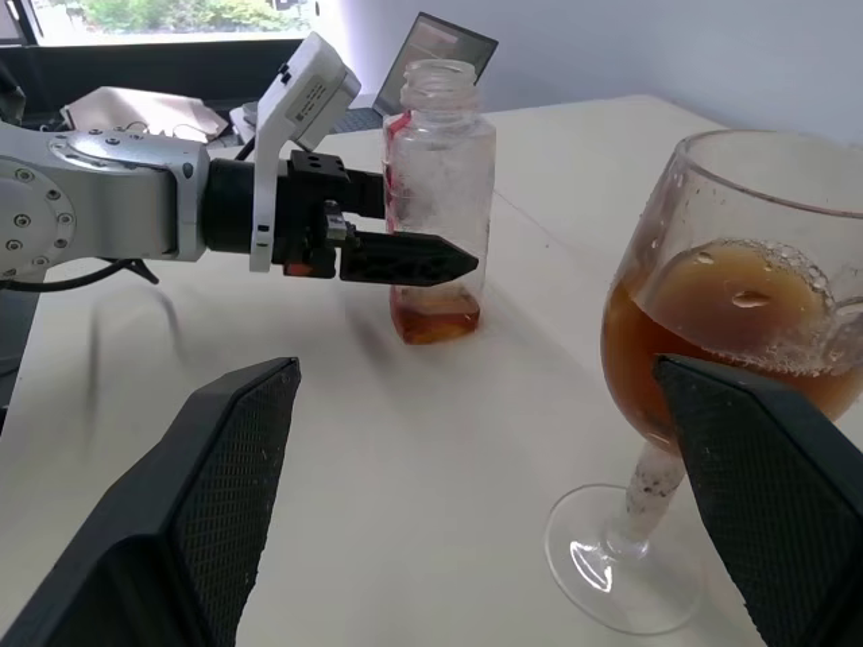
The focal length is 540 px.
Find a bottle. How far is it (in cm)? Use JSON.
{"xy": [438, 147], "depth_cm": 27.3}
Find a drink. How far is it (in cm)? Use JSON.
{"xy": [745, 303], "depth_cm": 13.2}
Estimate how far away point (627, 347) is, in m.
0.158
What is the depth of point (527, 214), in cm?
48.5
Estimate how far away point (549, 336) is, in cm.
35.0
